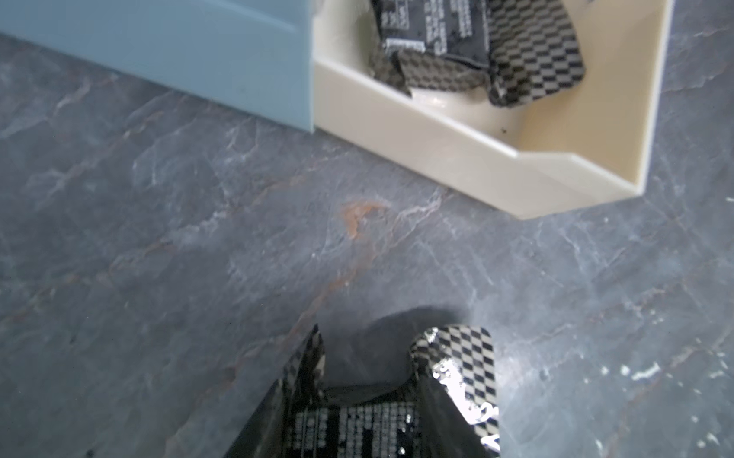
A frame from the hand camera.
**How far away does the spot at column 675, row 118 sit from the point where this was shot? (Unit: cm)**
14.6 centimetres

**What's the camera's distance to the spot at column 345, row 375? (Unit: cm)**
10.5 centimetres

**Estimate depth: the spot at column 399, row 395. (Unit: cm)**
8.9 centimetres

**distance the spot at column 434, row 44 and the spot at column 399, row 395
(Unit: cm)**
10.8 centimetres

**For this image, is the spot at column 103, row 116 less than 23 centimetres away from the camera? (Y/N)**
Y

